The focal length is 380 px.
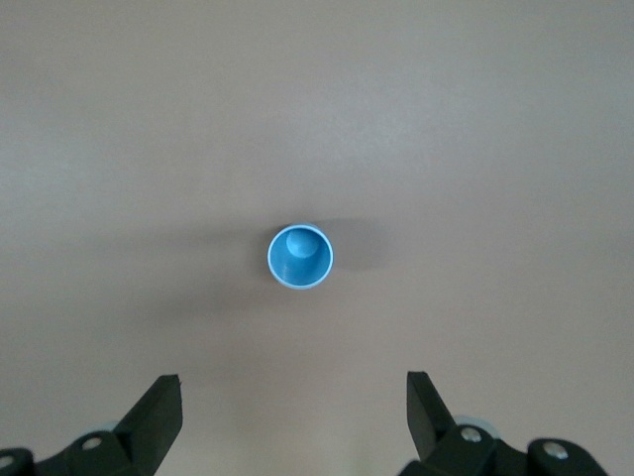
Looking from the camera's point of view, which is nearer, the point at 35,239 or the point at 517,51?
the point at 517,51

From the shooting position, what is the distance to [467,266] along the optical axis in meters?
0.56

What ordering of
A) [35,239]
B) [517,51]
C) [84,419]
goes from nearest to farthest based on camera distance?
1. [517,51]
2. [35,239]
3. [84,419]

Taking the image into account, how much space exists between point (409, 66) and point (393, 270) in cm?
28.0

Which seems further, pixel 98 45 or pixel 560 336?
pixel 560 336

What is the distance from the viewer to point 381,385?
0.59 metres

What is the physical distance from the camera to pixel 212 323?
0.58m

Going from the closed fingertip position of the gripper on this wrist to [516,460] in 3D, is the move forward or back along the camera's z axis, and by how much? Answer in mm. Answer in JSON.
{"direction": "back", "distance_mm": 64}

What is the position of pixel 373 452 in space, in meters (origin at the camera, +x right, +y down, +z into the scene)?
(0.088, 0.345, 0.618)

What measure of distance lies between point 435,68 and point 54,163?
1.777ft

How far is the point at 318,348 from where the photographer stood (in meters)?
0.58

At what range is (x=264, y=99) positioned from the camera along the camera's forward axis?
0.52 m

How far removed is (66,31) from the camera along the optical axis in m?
0.50

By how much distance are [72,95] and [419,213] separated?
50.6 centimetres

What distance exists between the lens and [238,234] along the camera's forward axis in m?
0.55

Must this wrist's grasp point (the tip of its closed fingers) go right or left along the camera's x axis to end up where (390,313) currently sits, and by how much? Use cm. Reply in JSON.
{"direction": "right", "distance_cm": 11.7}

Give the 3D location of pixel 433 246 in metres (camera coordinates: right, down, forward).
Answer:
(0.165, 0.010, 0.554)

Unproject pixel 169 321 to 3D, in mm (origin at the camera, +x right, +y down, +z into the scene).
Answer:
(-226, 124, 578)

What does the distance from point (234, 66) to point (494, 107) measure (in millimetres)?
356

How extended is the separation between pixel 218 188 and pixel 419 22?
0.35 m

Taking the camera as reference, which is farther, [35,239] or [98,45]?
[35,239]

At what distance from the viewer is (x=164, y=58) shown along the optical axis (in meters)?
0.51

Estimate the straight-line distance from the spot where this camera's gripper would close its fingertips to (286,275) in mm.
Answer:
363

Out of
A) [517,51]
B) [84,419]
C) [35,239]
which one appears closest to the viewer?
[517,51]

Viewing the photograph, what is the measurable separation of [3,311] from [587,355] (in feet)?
2.94

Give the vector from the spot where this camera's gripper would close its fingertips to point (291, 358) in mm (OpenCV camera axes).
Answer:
(-32, 123, 424)

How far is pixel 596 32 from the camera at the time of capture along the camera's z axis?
49.9cm
